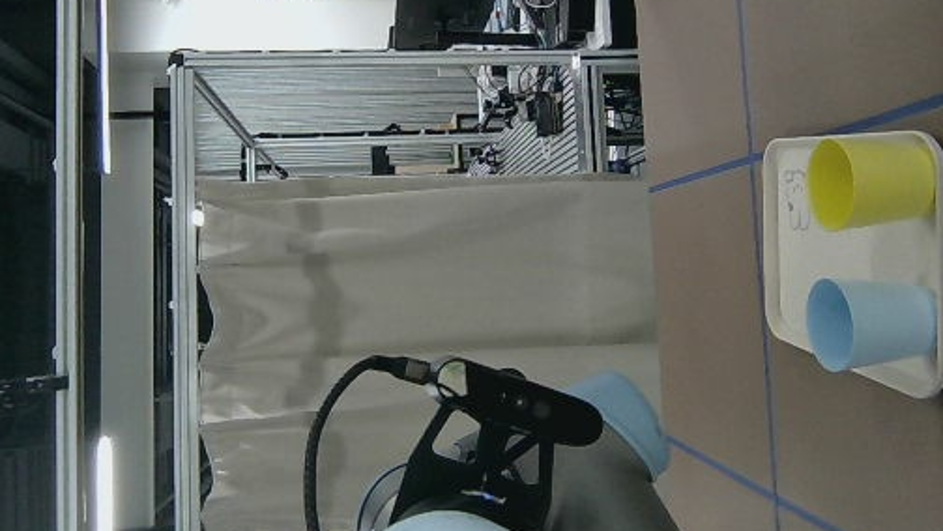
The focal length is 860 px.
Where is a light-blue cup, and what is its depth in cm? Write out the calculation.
Pixel: (861, 322)
Edges: (871, 281), (871, 363)
Apparent size = 363 − 281 = 82 px
Real size ≈ 6.5 cm
Distance from the camera = focal length × real size ÷ apparent size = 860 × 6.5 ÷ 82 = 68.2 cm
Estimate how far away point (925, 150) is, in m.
0.684
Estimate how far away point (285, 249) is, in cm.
191.6
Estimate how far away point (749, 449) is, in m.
1.071
